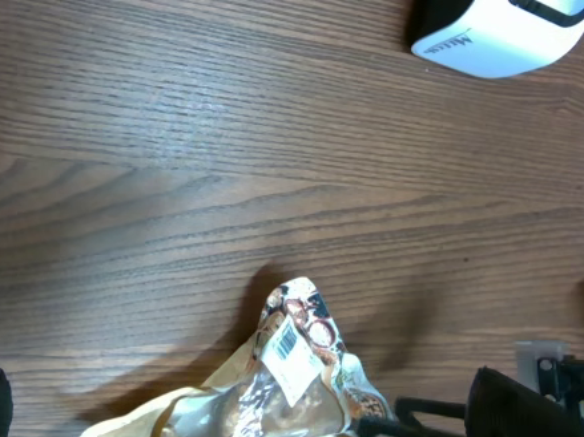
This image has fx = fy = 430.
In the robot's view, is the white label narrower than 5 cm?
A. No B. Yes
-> B
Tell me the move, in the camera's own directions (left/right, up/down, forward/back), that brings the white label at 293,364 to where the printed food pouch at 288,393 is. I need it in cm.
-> Left: 0.4 cm, then down: 1.9 cm, then back: 0.1 cm
